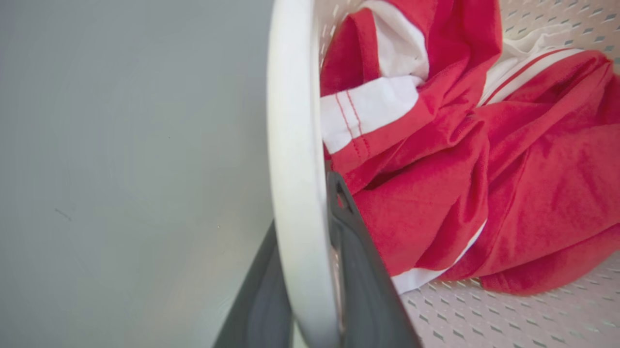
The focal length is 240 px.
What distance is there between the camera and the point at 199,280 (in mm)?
188

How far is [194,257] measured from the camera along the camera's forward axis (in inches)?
7.40

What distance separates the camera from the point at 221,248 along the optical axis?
18.9cm
